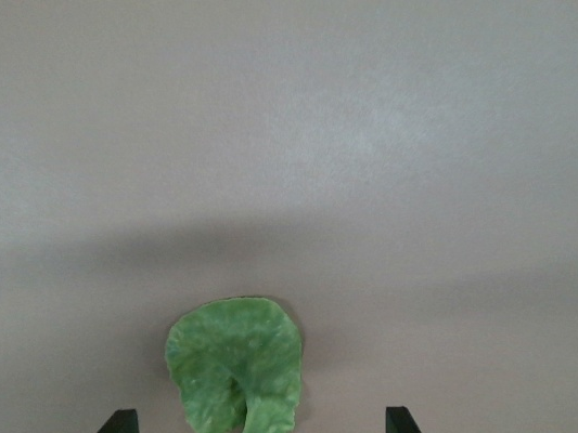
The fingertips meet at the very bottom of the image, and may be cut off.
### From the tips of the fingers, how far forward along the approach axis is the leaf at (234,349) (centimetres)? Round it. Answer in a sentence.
That'd be 14 centimeters.

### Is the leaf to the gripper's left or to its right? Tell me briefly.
My answer: left.

